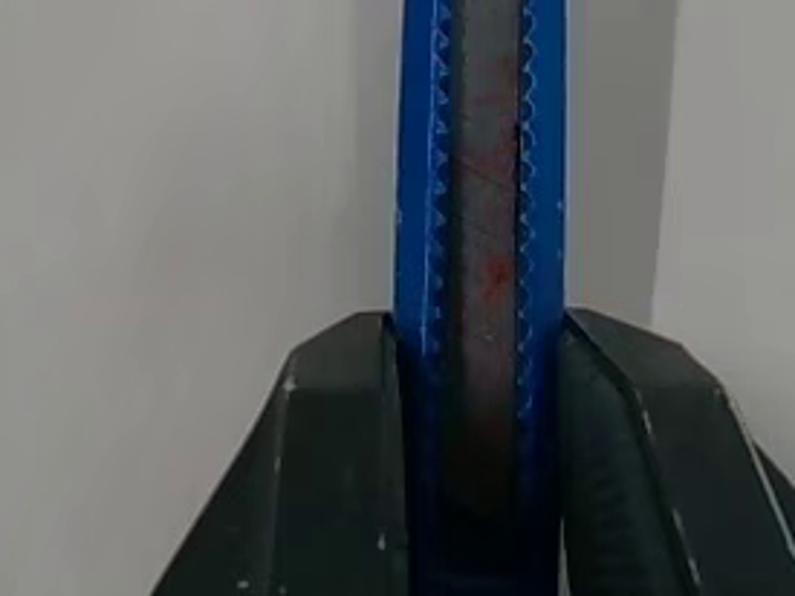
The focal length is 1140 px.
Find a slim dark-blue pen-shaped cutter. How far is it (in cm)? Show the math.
Position in the image: (484, 131)
Edge pixels: (401, 143), (566, 147)
Size in the image = √((566 - 401)² + (147 - 143)²) = 165 px
Real size ≈ 1.4 cm
Distance from the camera = focal length · real size / size in the image = 1140 · 1.4 / 165 = 9.7 cm
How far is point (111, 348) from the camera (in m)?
0.101
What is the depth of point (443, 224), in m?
0.095
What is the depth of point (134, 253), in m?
0.104
